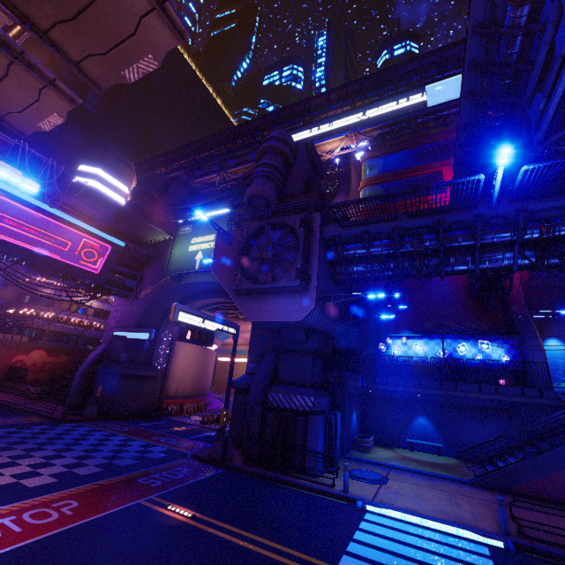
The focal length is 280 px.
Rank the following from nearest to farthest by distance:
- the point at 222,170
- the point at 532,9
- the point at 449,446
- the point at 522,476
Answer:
the point at 532,9 → the point at 522,476 → the point at 449,446 → the point at 222,170

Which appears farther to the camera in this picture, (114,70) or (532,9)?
(532,9)

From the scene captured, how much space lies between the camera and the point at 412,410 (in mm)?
22344

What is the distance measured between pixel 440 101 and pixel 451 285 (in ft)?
81.0

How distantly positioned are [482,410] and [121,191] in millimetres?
60923

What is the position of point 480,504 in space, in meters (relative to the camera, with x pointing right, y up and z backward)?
(8.52, -9.55, -12.15)

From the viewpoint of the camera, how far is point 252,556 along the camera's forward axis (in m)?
7.48

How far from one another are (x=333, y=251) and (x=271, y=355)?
8445mm

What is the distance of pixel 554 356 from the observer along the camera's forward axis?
96.4ft

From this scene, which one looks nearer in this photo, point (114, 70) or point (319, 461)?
point (114, 70)

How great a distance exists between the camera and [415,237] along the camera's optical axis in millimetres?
14516

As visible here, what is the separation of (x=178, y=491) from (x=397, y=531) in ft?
26.6

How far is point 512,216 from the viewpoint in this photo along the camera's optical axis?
12797 millimetres

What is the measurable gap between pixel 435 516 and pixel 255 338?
1371 centimetres

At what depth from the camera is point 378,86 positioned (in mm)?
40906

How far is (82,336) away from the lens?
4466 cm

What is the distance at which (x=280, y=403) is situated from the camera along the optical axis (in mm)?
16062

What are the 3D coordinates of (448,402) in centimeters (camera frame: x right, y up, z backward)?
(1266, -910, -2150)

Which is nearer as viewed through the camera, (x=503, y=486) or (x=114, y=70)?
(x=114, y=70)

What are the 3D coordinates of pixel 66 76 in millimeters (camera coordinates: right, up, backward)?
(-49855, 47612, -65250)

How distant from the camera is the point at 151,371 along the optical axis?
90.8 ft

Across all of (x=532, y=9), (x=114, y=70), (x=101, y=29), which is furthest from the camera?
(x=532, y=9)

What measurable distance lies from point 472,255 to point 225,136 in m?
51.2
